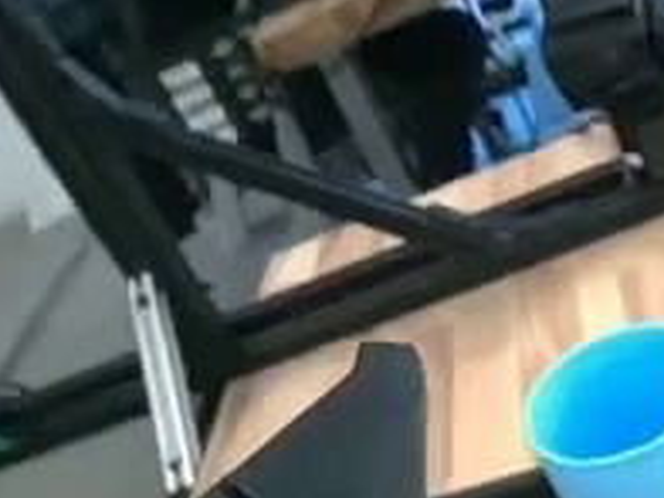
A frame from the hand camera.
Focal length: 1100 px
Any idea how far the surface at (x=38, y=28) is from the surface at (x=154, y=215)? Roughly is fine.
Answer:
6 inches
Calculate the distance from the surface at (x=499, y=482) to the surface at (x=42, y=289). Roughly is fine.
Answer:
135 inches
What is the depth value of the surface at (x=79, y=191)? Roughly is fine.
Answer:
31 inches
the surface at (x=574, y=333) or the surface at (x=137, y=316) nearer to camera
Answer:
The surface at (x=574, y=333)
